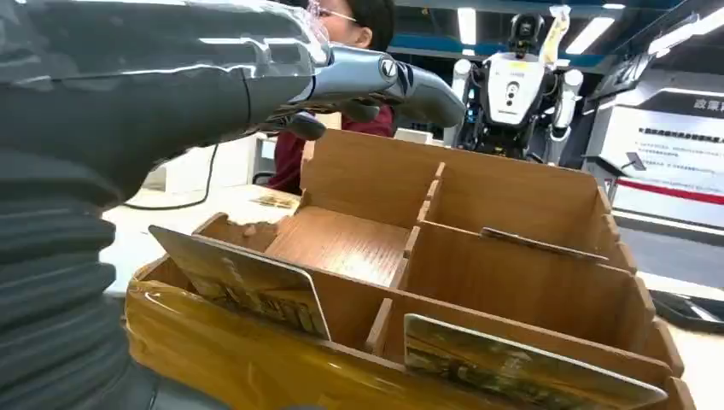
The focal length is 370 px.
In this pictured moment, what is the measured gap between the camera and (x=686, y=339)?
1.322ft

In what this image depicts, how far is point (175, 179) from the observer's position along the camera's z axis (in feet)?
2.061

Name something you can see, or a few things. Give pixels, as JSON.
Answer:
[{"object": "box", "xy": [512, 206]}]
